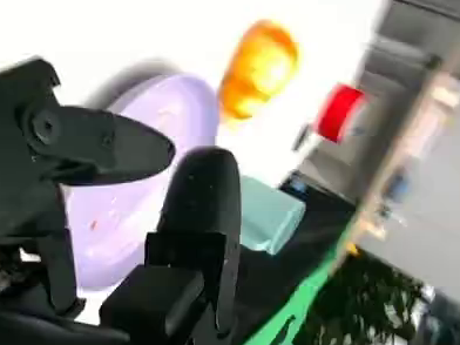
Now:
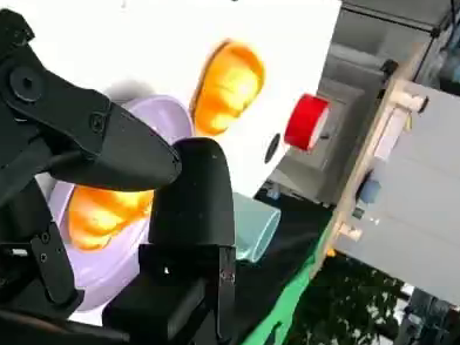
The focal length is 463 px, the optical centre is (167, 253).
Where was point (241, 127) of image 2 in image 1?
[269, 112]
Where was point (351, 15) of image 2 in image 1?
[396, 4]
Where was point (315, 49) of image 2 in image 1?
[353, 37]
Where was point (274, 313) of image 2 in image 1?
[288, 307]
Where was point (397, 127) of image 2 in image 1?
[434, 125]
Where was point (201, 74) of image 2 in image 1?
[232, 54]
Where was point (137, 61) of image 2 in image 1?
[166, 36]
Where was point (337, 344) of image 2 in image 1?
[350, 341]
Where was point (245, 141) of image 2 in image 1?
[273, 127]
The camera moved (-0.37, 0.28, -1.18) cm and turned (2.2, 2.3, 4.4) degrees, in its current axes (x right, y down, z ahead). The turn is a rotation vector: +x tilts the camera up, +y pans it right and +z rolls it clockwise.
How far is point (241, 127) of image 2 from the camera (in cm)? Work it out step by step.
Match in image 1: (269, 112)
Lens distortion: small
Corrected for the turn = (269, 112) rotated by (-2.2, -2.3, -4.4) degrees = (238, 126)
Parallax in x = 238 - 241 = -3 px, too small to triangulate
Depth by eye ≈ 60.8 cm
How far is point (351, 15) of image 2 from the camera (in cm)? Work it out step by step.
Match in image 1: (396, 4)
Lens distortion: small
Corrected for the turn = (396, 4) rotated by (-2.2, -2.3, -4.4) degrees = (351, 15)
Parallax in x = 351 - 351 = 0 px, too small to triangulate
Depth by eye ≈ 223.7 cm
